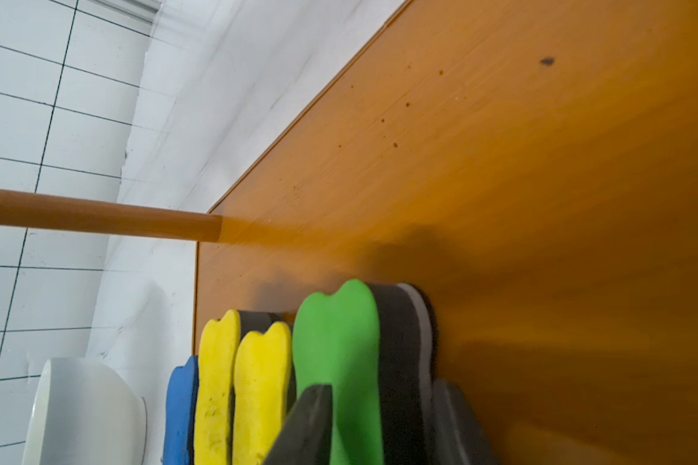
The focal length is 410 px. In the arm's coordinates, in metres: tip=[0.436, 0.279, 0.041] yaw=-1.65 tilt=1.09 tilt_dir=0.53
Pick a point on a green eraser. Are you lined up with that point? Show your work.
Green eraser: pixel (337, 344)
Spot straight below the gripper: (383, 406)
Error right in the picture ~ -0.010 m
Error up in the picture ~ 0.012 m
Picture right, in the arm's axes = (cos(yaw), sin(yaw)) = (cos(-1.65), sin(-1.65)) = (-0.079, -0.997)
Picture up, in the arm's axes = (-sin(yaw), cos(yaw)) = (0.997, -0.079)
Move = error right * picture right + error up * picture up = -0.010 * (-0.079, -0.997) + 0.012 * (0.997, -0.079) = (0.013, 0.009) m
Target = tip + move = (0.436, 0.279) + (0.013, 0.009) = (0.449, 0.288) m
Distance to move = sqrt(0.013**2 + 0.009**2) = 0.016 m
Lined up (within 0.02 m)? 0.016 < 0.02, so yes
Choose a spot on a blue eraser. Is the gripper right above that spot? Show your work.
Blue eraser: pixel (176, 438)
Spot straight below the gripper: (383, 406)
Error right in the picture ~ -0.124 m
Error up in the picture ~ -0.024 m
Picture right, in the arm's axes = (cos(yaw), sin(yaw)) = (cos(-1.65), sin(-1.65)) = (-0.079, -0.997)
Picture up, in the arm's axes = (-sin(yaw), cos(yaw)) = (0.997, -0.079)
Move = error right * picture right + error up * picture up = -0.124 * (-0.079, -0.997) + (-0.024) * (0.997, -0.079) = (-0.014, 0.126) m
Target = tip + move = (0.436, 0.279) + (-0.014, 0.126) = (0.422, 0.405) m
Distance to move = sqrt((-0.014)**2 + 0.126**2) = 0.127 m
Lined up (within 0.02 m)? 0.127 >= 0.02, so no
